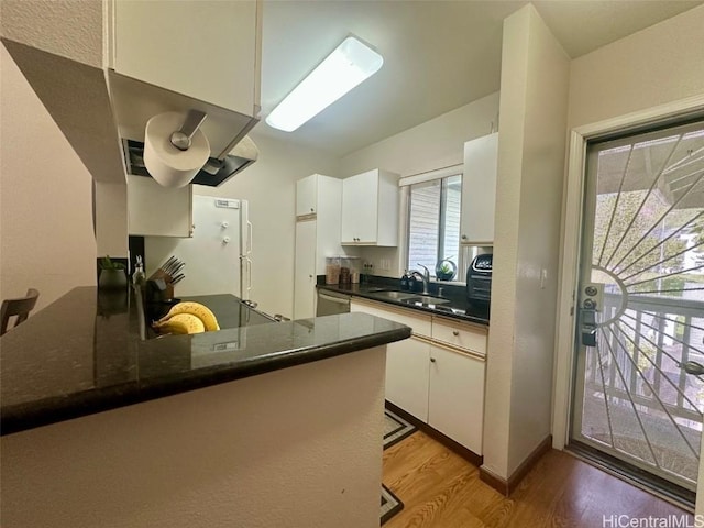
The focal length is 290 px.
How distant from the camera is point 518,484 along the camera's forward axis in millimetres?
1608

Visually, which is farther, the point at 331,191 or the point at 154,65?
the point at 331,191

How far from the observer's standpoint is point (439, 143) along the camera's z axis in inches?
106

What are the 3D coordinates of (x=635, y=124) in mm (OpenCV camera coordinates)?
(1631, -801, 1642)

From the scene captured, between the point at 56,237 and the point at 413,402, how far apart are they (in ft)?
9.57

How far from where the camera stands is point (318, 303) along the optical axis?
318 cm

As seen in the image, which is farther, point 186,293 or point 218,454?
point 186,293

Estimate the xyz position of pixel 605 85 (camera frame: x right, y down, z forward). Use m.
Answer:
(1.55, -1.09, 1.74)

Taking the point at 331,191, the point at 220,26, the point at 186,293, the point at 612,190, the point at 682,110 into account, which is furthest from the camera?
the point at 331,191

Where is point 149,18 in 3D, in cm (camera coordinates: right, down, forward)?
(-45, -54, 63)

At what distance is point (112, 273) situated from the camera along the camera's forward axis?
59.4 inches

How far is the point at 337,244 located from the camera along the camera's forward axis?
3357mm

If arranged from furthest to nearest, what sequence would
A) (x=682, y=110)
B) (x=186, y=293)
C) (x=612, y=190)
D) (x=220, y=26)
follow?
(x=186, y=293), (x=612, y=190), (x=682, y=110), (x=220, y=26)

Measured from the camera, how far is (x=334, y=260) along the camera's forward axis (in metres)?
3.38

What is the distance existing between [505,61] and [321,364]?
6.08 ft

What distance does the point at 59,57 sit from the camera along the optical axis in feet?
1.58

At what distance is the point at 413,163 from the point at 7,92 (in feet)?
10.4

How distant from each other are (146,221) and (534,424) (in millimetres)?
2922

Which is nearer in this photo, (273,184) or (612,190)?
(612,190)

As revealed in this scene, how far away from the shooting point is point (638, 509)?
1460mm

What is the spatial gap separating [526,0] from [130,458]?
90.5 inches

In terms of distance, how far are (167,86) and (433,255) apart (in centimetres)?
254

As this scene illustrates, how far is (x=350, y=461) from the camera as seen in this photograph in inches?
29.9
